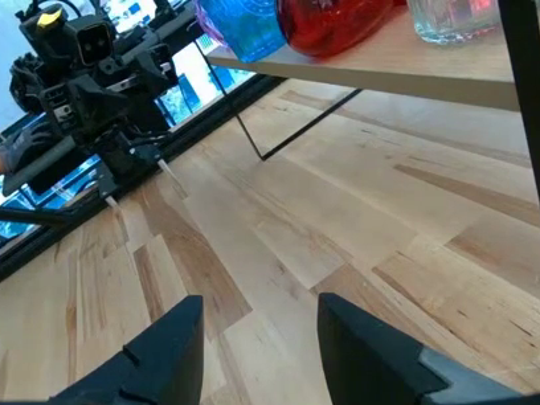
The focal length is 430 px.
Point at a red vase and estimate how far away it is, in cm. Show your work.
Location: (326, 25)
Endpoints: (281, 28), (376, 28)
Span in pixels = 376 - 281 = 95 px
True span ≈ 5.5 cm
Distance = focal length * true span / span in pixels = 430 * 5.5 / 95 = 24.9 cm
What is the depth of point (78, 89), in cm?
50.7
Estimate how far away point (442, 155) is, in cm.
37.2
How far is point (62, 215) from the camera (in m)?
0.736
